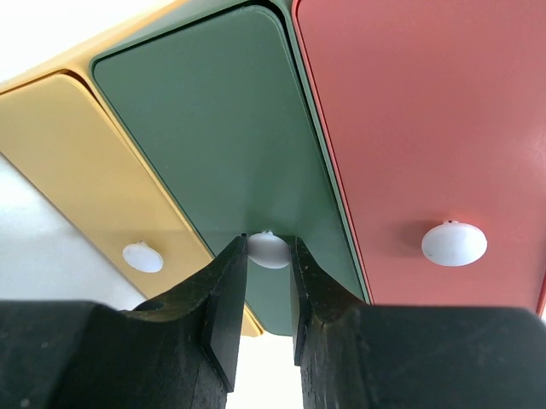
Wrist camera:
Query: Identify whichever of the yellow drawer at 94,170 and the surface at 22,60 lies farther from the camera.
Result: It would be the surface at 22,60.
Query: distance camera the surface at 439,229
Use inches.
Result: It's roughly 4.5 in from the lens.
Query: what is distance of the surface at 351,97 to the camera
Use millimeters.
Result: Somewhere near 99 mm.
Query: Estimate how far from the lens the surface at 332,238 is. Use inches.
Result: Depth: 5.5 in.
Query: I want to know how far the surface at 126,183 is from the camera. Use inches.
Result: Roughly 5.7 in.
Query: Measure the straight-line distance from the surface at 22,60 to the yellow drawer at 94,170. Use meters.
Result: Close to 0.078 m.
